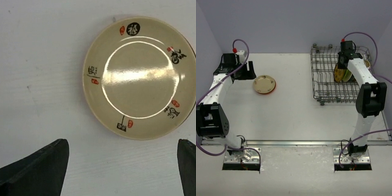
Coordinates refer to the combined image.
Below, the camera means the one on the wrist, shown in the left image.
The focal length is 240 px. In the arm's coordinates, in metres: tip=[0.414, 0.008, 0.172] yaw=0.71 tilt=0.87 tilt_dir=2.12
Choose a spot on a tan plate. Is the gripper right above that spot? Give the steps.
Tan plate: pixel (142, 77)
Going straight down, the gripper lands at: (105, 128)
Gap right in the image ≈ 0.049 m
Gap up in the image ≈ 0.063 m
Image right, in the arm's axes = (cos(yaw), sin(yaw)) = (cos(0.71), sin(0.71)) = (0.758, 0.652)
Image up, in the arm's axes = (-sin(yaw), cos(yaw)) = (-0.652, 0.758)
Move = gap right × image right + gap up × image up = 0.049 × (0.758, 0.652) + 0.063 × (-0.652, 0.758) = (-0.004, 0.080) m
New position = tip + move = (0.414, 0.008) + (-0.004, 0.080) = (0.410, 0.088) m
Length of the move = √((-0.004)² + 0.080²) = 0.080 m
Lined up (within 0.02 m)? 0.080 ≥ 0.02, so no
